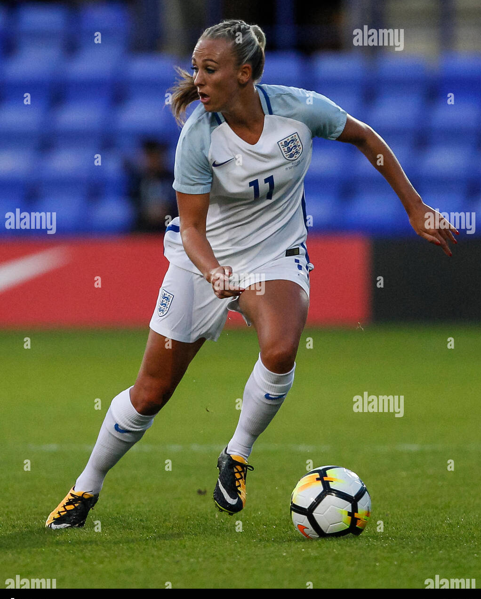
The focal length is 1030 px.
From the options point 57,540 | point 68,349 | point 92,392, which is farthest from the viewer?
point 68,349

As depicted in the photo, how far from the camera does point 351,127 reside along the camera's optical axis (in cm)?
461

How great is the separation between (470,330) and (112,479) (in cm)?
734

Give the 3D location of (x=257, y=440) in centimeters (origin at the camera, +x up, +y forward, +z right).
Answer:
(-94, 686, 11)

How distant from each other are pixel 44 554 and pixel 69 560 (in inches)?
6.0

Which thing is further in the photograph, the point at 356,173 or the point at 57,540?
the point at 356,173

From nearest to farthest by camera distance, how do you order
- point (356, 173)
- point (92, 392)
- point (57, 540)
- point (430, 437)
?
point (57, 540) → point (430, 437) → point (92, 392) → point (356, 173)

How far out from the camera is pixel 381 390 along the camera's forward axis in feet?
27.4

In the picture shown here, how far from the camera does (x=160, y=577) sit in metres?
3.64

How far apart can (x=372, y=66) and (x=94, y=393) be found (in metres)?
9.67

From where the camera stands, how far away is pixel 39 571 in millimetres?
3737

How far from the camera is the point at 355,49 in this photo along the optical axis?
54.6ft

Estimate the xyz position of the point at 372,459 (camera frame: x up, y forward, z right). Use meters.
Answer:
(-0.95, 6.08, 0.78)

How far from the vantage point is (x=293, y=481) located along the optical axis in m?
5.52

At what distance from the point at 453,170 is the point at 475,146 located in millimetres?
818

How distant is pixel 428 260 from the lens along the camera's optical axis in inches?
479

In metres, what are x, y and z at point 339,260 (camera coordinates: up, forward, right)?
(0.46, 12.32, 1.19)

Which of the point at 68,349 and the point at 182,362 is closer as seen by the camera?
the point at 182,362

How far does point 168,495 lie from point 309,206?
387 inches

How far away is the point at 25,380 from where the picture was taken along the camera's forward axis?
365 inches

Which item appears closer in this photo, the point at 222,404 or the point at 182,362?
the point at 182,362

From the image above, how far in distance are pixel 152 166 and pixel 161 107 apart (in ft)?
11.4

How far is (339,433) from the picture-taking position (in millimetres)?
6891
